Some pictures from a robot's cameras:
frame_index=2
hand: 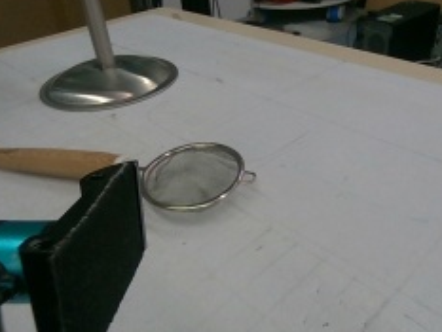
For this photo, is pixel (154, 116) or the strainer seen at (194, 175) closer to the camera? The strainer seen at (194, 175)
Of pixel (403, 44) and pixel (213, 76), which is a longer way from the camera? Pixel (403, 44)
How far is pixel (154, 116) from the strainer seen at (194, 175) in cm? 11.1 centimetres
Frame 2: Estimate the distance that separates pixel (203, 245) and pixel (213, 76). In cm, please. 26.2 centimetres
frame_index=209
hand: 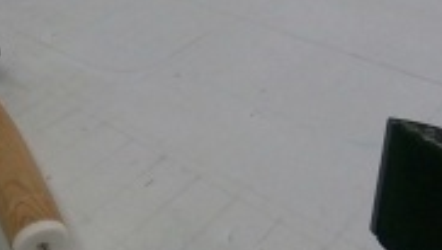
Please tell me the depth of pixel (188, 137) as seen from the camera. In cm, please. 24.8 centimetres
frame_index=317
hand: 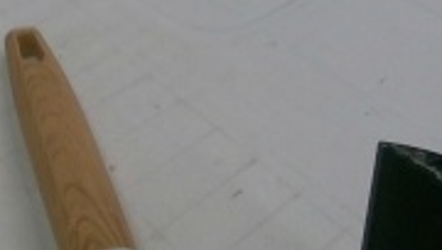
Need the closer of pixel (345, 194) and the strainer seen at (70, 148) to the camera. The strainer seen at (70, 148)
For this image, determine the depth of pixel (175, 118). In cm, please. 20.7 centimetres
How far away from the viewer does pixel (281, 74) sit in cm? 23.3 centimetres
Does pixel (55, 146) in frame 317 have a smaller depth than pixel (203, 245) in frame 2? Yes
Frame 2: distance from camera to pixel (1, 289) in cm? 6.8 centimetres
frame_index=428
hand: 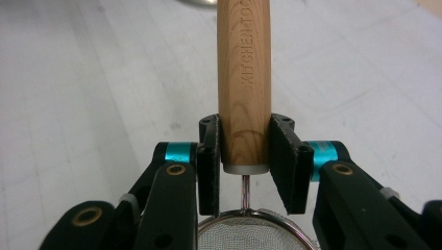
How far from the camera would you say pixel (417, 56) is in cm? 24.5 centimetres
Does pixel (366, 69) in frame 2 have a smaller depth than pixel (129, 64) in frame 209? No
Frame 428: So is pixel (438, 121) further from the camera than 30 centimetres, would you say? No
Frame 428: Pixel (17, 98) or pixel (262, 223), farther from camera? Pixel (17, 98)
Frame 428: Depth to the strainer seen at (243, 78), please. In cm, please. 9.7 centimetres
